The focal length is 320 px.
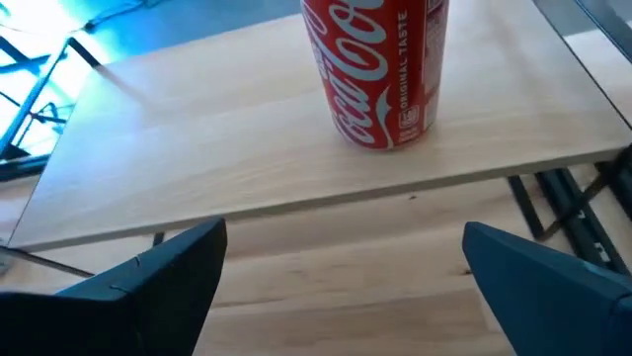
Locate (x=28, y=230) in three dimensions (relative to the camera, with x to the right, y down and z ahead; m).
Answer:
(-0.217, 0.039, 0.233)

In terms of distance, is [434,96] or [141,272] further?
[434,96]

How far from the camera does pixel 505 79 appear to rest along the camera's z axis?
0.668 ft

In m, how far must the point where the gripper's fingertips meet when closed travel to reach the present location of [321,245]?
0.229

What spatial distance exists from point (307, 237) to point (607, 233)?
0.869 ft

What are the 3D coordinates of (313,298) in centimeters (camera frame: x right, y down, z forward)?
(-0.9, 11.6, 30.7)

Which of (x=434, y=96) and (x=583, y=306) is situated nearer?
(x=583, y=306)

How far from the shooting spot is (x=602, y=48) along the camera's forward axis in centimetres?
36.4

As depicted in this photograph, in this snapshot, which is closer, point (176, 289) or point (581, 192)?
point (176, 289)

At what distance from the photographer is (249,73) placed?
0.873 feet

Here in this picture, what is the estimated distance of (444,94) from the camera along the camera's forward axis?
208 millimetres

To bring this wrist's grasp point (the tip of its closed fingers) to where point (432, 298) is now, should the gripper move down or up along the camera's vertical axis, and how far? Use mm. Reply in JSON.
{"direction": "down", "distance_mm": 88}

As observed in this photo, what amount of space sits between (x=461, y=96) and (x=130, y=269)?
0.202 metres

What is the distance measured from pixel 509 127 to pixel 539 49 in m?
0.070

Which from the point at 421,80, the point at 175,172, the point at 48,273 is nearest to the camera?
the point at 421,80

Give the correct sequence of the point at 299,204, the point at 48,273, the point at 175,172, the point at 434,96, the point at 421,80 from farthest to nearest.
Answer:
1. the point at 48,273
2. the point at 175,172
3. the point at 299,204
4. the point at 434,96
5. the point at 421,80

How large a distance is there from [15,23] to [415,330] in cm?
437.9

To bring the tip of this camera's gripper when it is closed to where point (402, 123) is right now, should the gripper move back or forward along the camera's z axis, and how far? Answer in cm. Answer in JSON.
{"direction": "forward", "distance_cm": 6.4}

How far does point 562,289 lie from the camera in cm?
6.9

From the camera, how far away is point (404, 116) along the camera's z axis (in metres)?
0.169

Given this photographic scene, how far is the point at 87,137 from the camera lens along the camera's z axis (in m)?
0.274

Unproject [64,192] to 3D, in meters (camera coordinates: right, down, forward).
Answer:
(-0.201, 0.011, 0.246)

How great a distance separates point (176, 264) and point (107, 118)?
27.0 cm

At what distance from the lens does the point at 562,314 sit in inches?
2.71

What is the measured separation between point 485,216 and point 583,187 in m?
0.085

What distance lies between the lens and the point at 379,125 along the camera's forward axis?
173 millimetres

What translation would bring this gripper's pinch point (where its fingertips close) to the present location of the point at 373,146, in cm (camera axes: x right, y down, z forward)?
(2.0, -3.7, 8.4)
